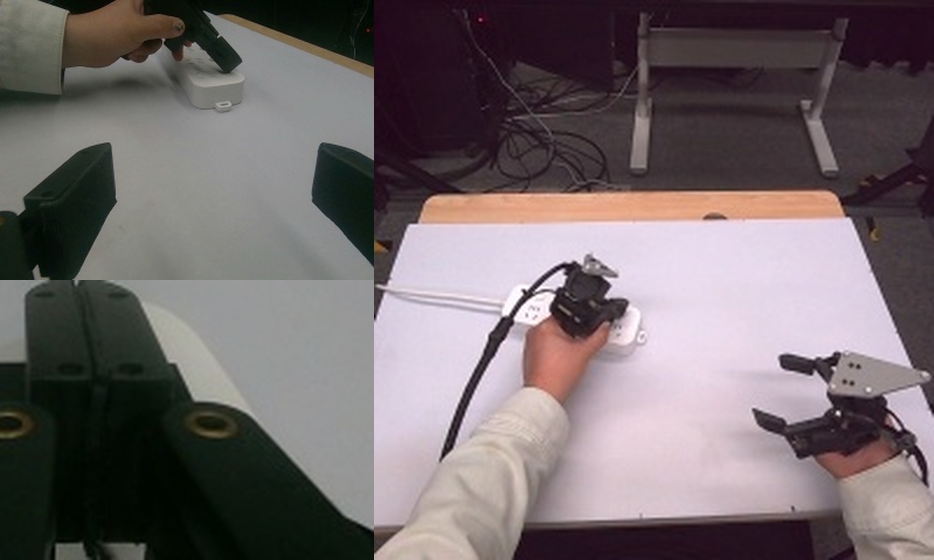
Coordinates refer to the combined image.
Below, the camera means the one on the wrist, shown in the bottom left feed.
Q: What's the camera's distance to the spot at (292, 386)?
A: The distance between the camera and the spot at (292, 386) comes out to 161 millimetres.
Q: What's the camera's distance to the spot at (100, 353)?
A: The distance between the camera and the spot at (100, 353) comes out to 85 millimetres.
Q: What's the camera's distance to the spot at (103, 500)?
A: The distance between the camera and the spot at (103, 500) comes out to 86 millimetres.
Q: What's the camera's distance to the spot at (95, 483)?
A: The distance between the camera and the spot at (95, 483) comes out to 85 millimetres.
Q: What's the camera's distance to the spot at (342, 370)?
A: The distance between the camera and the spot at (342, 370) comes out to 167 millimetres.
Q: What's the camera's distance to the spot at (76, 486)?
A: The distance between the camera and the spot at (76, 486) comes out to 85 millimetres.
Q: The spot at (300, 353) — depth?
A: The camera sees the spot at (300, 353) at a depth of 166 millimetres.
